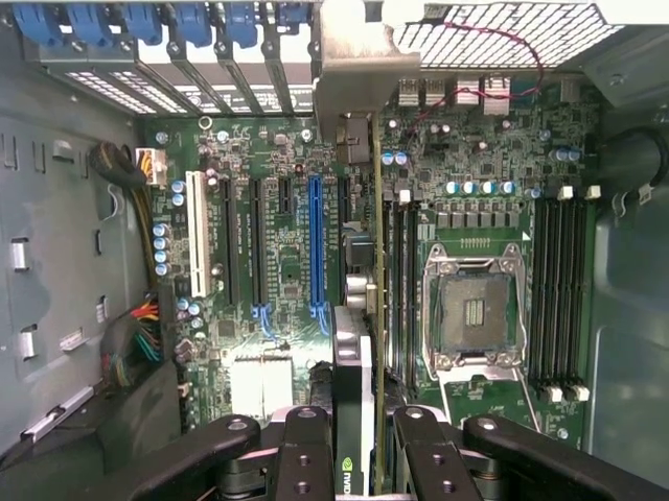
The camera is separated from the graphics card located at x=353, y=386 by 13.4 centimeters.
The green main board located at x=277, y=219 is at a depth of 29.2 centimeters.
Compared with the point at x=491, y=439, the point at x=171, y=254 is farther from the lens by 19.5 centimeters.
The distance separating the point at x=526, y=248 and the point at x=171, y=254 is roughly 25.6 centimeters.
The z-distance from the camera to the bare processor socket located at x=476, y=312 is 30.3 centimeters.
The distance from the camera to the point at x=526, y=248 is 30.1 centimeters.
